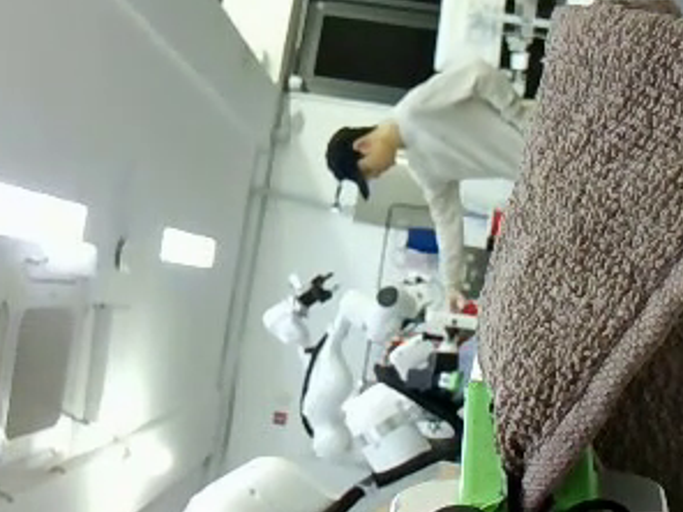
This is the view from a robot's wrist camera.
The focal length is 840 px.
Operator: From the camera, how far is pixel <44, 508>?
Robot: around 3.28m
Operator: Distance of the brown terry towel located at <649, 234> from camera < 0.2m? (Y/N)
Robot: Y
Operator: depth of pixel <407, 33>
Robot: around 6.38m
